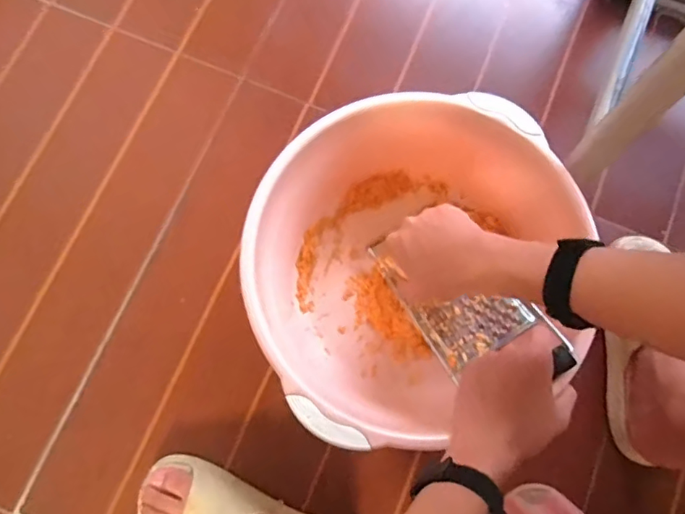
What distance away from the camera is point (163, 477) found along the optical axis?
1.926 feet

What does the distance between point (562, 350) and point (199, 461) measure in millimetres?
405

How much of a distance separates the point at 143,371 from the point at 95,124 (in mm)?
366

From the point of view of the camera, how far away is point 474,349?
1.761 feet

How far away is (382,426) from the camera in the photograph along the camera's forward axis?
1.608 feet

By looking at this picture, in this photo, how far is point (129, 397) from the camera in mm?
668

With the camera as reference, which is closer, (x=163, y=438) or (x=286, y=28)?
(x=163, y=438)

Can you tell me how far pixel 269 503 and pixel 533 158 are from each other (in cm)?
46.8

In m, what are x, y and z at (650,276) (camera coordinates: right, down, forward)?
(0.193, 0.012, 0.327)

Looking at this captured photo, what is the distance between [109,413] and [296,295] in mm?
268

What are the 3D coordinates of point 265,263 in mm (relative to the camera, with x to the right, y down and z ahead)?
(-80, 7, 561)

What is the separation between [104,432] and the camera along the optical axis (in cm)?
65.7

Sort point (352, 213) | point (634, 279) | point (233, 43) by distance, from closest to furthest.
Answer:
point (634, 279), point (352, 213), point (233, 43)

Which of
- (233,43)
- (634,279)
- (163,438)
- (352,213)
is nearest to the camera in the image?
(634,279)

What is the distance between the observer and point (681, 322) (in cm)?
31.8

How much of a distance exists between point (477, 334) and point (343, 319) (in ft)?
0.577

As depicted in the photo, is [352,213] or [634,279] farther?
[352,213]

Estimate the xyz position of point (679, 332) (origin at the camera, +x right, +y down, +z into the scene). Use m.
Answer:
(0.209, 0.047, 0.323)

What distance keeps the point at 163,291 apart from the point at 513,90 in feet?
1.992

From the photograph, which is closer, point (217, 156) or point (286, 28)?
point (217, 156)

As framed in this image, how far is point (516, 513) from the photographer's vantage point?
1.829 ft

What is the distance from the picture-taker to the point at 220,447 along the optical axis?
64.2cm

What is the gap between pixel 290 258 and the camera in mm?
655
